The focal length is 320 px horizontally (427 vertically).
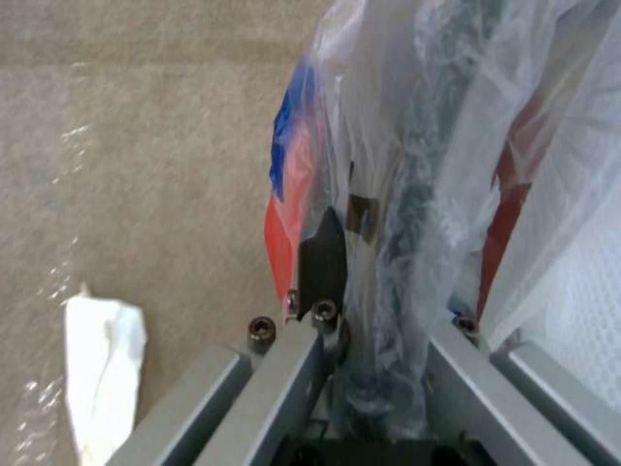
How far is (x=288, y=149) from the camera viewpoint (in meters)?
0.15

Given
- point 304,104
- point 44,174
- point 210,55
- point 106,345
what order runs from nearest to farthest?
point 304,104 → point 106,345 → point 44,174 → point 210,55

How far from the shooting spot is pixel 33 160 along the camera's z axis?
18.13 inches

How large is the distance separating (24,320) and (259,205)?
327 millimetres

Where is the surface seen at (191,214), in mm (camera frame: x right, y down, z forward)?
(-175, -20, 466)

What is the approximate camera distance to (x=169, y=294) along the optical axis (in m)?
0.43

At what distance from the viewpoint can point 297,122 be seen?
14.3cm

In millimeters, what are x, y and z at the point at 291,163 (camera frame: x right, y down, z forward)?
(-8, -24, 147)

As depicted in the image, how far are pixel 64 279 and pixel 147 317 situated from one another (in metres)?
0.12

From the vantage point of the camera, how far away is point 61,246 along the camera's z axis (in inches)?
17.13

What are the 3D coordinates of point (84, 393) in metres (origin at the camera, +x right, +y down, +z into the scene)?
(-0.276, 0.148, 0.383)

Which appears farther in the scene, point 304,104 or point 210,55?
point 210,55

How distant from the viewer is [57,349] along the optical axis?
1.325 ft

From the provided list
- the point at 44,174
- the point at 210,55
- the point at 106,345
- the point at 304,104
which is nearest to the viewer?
the point at 304,104

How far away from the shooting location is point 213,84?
0.53 metres

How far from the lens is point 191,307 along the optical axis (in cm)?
43.2

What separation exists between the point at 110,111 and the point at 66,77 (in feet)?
0.29

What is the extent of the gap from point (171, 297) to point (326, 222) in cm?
37.1

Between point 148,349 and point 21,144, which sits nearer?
point 148,349

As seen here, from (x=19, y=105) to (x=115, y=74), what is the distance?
5.54 inches

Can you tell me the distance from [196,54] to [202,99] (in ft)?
0.23

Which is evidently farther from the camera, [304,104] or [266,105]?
[266,105]

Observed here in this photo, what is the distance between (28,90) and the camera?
0.49m
